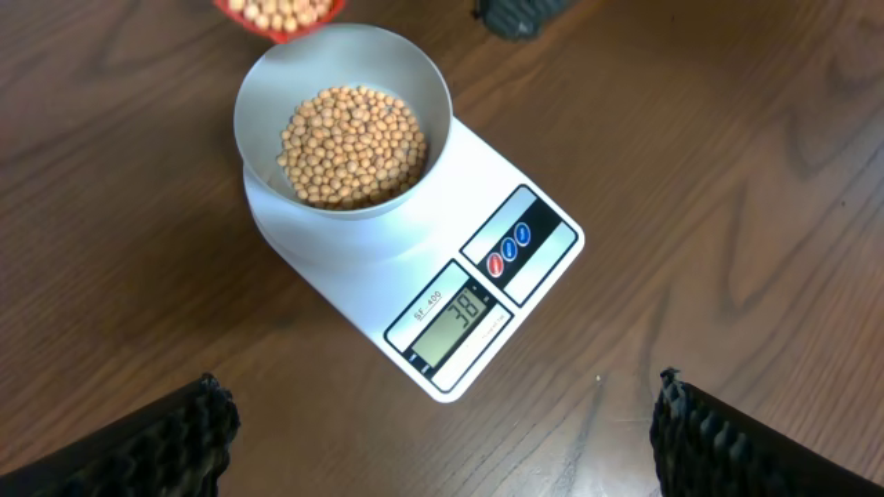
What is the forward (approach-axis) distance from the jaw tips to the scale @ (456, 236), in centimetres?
20.0 centimetres
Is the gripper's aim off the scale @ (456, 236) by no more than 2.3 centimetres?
no
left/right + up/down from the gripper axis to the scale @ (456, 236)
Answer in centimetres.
0.8 centimetres to the right / 5.2 centimetres down
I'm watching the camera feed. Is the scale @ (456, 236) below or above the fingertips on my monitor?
above
